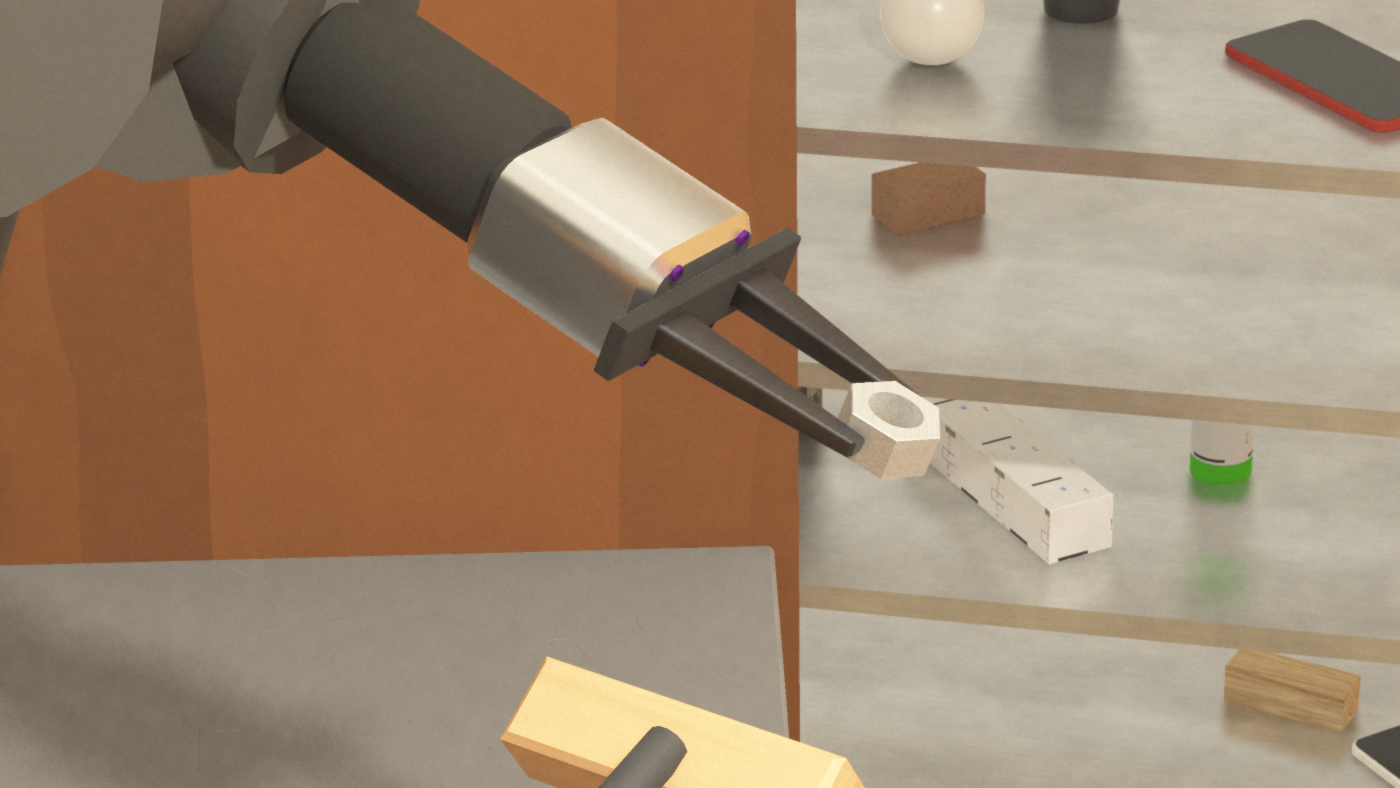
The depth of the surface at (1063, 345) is 2.88 m.
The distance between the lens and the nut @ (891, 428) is 1.22 m.
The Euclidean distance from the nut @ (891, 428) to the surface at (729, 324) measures 0.51 m.
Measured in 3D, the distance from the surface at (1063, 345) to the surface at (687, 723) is 1.79 m.
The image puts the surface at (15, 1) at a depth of 1.07 m.
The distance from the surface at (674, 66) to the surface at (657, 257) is 0.46 m.
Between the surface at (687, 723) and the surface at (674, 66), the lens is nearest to the surface at (687, 723).
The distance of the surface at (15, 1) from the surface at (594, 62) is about 0.63 m.
